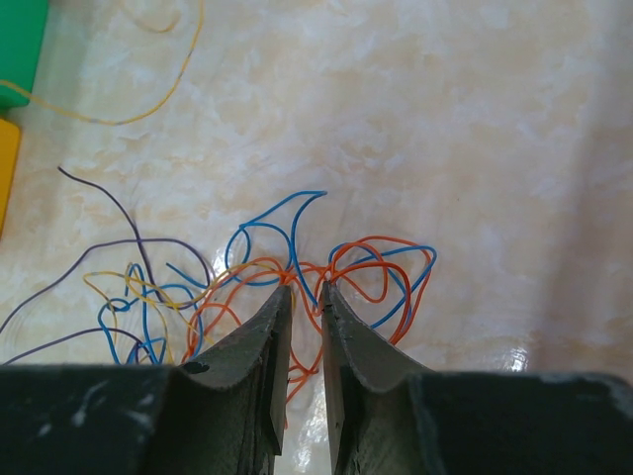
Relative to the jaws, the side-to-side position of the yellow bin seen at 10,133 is 241 millimeters to the left.
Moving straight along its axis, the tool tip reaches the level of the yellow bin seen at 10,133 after 183 millimeters.
